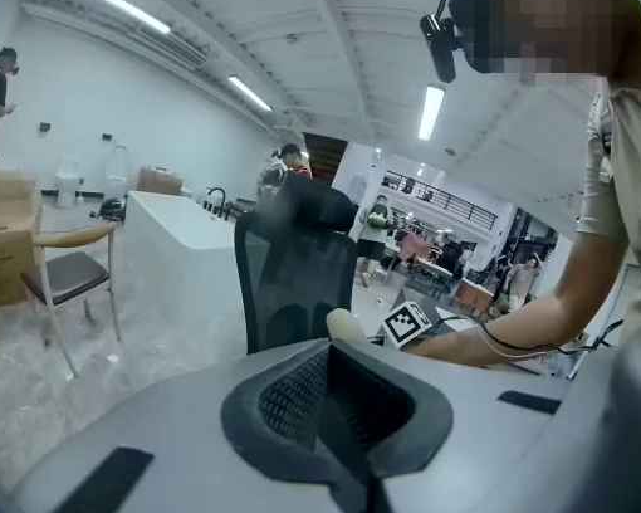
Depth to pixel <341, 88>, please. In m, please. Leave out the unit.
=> 2.43
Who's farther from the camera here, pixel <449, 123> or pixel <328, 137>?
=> pixel <328, 137>
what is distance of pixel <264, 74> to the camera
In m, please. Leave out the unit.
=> 2.45
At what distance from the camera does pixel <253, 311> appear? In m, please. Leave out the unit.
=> 0.51
